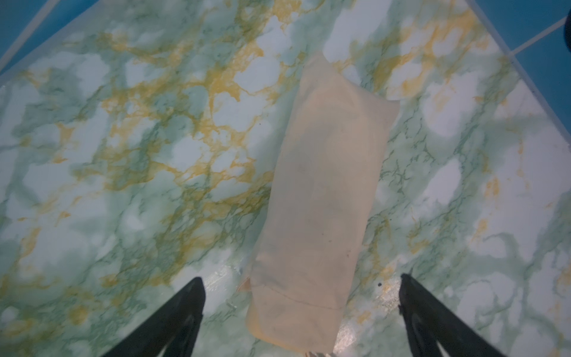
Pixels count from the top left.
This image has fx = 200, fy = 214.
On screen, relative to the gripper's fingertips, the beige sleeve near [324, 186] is higher.
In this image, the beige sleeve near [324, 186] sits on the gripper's right.
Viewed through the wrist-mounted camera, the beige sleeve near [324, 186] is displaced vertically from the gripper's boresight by 2.5 centimeters up.
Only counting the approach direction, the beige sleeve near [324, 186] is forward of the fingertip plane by 4.8 centimeters.
